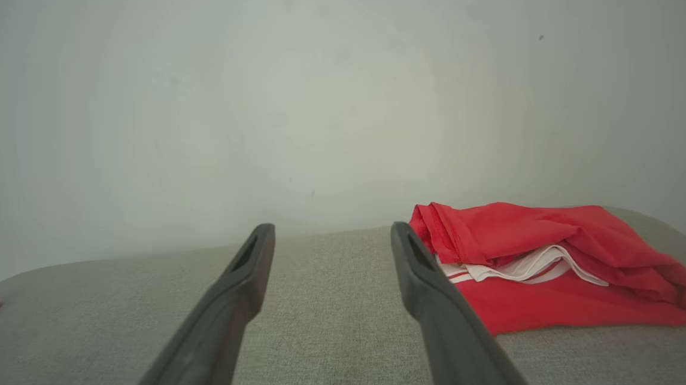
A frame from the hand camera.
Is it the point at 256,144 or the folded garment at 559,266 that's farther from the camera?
point at 256,144
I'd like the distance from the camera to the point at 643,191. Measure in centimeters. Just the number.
45.1
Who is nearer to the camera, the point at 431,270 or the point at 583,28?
point at 431,270
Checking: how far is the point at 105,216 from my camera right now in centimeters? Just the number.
59.1
